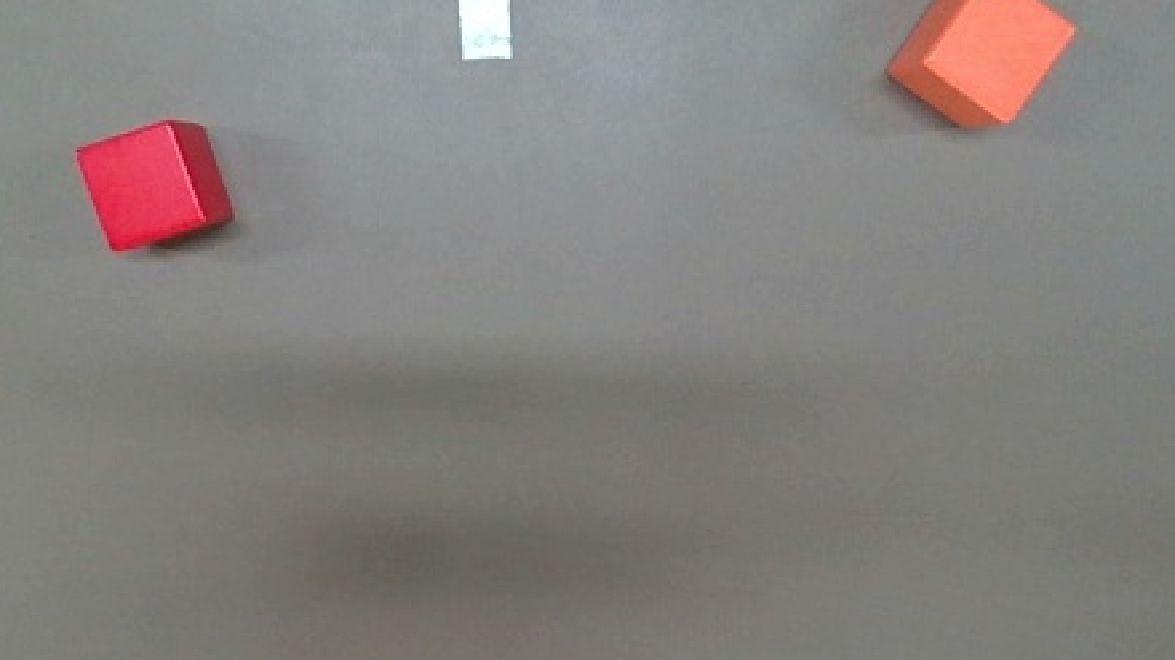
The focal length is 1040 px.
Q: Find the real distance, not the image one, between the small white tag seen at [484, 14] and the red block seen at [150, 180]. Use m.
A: 0.178
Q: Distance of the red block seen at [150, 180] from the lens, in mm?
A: 476
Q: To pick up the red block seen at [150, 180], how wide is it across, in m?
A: 0.058
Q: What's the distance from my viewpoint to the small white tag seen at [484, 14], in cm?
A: 50.2
